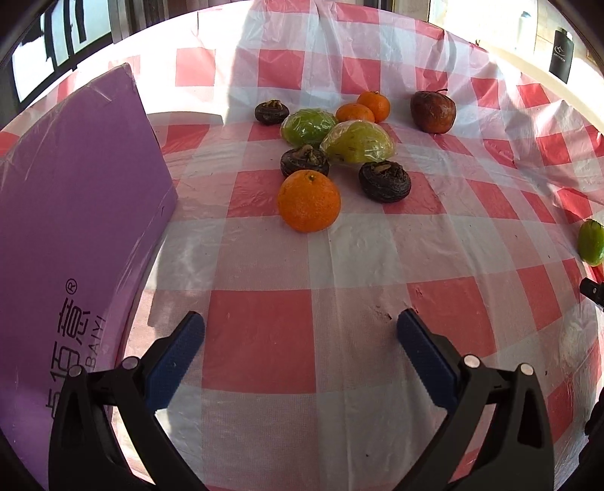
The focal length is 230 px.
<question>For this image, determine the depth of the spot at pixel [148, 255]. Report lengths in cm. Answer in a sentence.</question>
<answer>Looking through the camera, the spot at pixel [148, 255] is about 13.2 centimetres away.</answer>
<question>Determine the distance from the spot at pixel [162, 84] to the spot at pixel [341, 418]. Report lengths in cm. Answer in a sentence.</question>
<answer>As the crow flies, the spot at pixel [162, 84] to the spot at pixel [341, 418] is 37.1 centimetres.</answer>
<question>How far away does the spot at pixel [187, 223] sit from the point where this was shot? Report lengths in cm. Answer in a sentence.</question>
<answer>Along the camera's viewing axis, the spot at pixel [187, 223] is 15.6 centimetres out.</answer>
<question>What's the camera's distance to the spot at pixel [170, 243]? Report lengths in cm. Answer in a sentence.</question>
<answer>The spot at pixel [170, 243] has a depth from the camera of 14.5 centimetres.</answer>
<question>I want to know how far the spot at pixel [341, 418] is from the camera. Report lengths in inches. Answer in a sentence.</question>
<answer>Along the camera's viewing axis, the spot at pixel [341, 418] is 3.4 inches out.</answer>
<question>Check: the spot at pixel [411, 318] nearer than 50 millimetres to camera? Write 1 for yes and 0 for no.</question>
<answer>0</answer>
